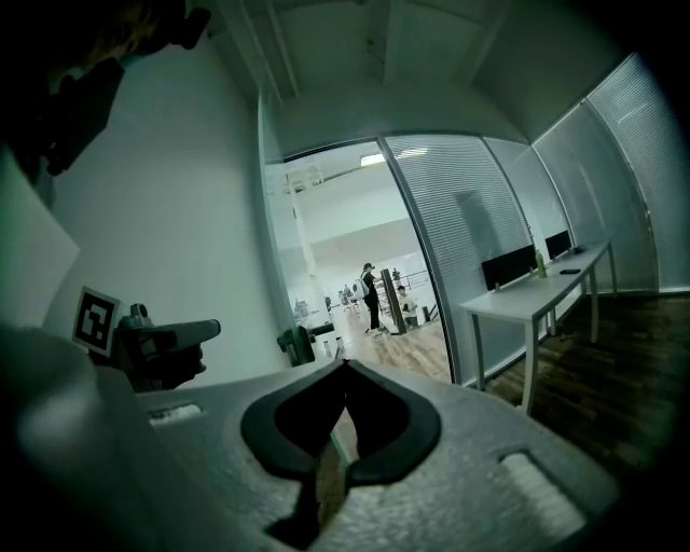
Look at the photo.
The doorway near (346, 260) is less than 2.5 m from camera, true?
Nope
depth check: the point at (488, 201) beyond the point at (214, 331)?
Yep
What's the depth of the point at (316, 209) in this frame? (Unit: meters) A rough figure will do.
Roughly 3.2 m
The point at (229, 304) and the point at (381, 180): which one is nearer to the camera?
The point at (229, 304)
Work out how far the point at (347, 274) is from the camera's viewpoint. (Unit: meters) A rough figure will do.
Roughly 3.2 m
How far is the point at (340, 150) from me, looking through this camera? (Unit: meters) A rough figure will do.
Roughly 1.3 m
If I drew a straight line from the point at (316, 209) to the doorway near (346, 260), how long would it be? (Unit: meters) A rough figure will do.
Roughly 1.2 m
